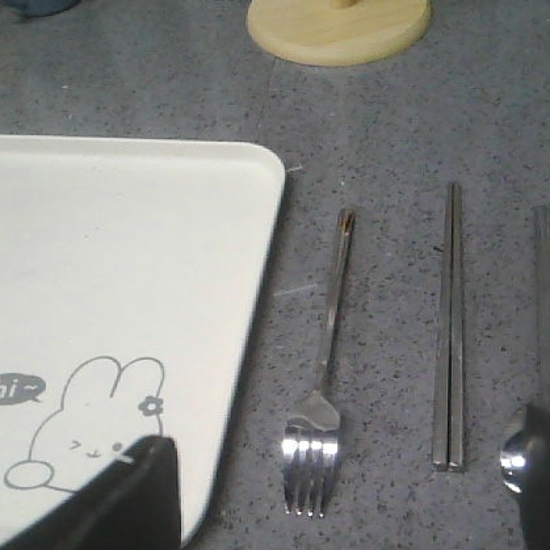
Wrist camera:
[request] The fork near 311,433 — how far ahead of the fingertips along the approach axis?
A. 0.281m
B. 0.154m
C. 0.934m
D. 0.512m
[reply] B
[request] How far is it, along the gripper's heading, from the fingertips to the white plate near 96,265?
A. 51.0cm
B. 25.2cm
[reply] B
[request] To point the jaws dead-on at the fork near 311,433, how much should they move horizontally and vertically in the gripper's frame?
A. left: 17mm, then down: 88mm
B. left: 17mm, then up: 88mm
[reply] A
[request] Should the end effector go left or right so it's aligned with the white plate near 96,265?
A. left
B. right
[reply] A
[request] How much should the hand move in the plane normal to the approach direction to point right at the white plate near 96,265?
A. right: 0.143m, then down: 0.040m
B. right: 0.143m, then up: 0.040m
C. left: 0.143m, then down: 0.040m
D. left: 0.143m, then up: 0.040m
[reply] C
